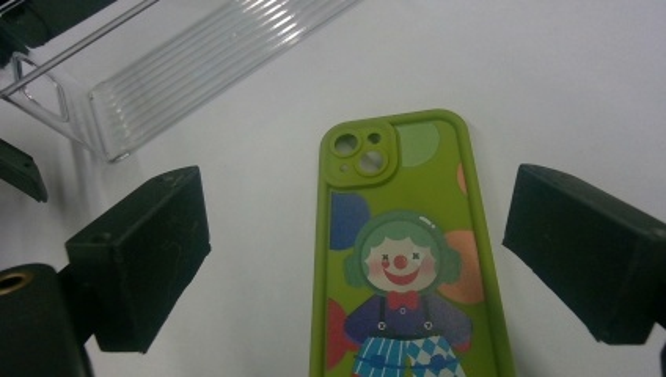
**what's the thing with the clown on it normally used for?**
it's a phone case, used to protect a phone from knocks and scratches.

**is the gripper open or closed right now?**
it's open, with a wide gap between its fingers.

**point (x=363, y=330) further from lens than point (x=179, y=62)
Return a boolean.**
false

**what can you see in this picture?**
a green phone case with a cartoon clown on it lies on a white surface between dark gripper fingers, with a clear ridged plastic tray or rack at the top left.

